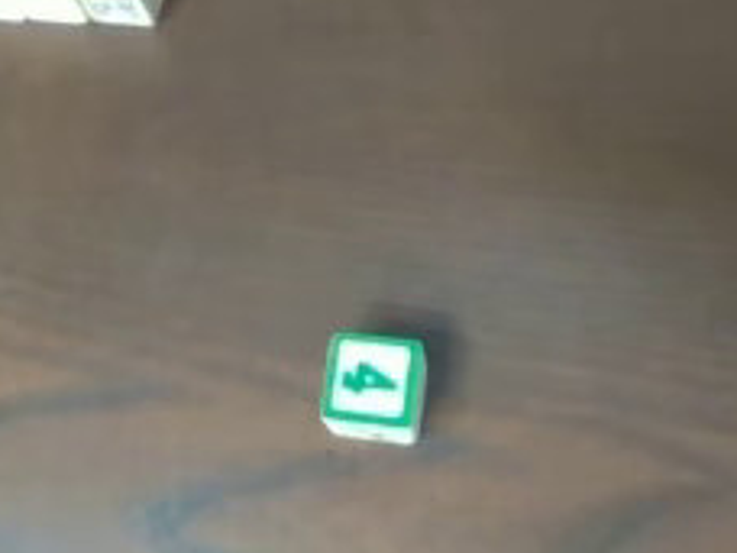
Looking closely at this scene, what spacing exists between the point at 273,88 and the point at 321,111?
0.02m

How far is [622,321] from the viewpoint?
37.1 cm

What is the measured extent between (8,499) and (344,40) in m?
0.22

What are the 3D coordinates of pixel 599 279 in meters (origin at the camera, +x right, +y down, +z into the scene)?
(0.077, 0.001, 0.376)

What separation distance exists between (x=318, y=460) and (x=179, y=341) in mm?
68

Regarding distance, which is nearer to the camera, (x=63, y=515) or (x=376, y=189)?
(x=63, y=515)

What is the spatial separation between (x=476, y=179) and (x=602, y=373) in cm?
8.2

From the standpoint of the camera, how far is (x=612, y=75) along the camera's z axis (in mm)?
398

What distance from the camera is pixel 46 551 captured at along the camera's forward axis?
1.202 ft

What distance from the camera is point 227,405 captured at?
14.79 inches

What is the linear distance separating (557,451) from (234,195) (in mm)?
149

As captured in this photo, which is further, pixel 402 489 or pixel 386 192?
pixel 386 192

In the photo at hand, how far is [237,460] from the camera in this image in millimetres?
369

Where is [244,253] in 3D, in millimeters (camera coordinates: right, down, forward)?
(-48, -9, 392)

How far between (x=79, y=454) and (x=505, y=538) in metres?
0.15

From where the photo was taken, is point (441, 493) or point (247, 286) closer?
point (441, 493)

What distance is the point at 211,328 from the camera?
1.263ft

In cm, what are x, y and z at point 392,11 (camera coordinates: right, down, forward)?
(0.8, -10.4, 41.6)

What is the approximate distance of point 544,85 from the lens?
40.0 cm

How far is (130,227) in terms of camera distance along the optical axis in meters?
0.40

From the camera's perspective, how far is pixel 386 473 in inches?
14.30
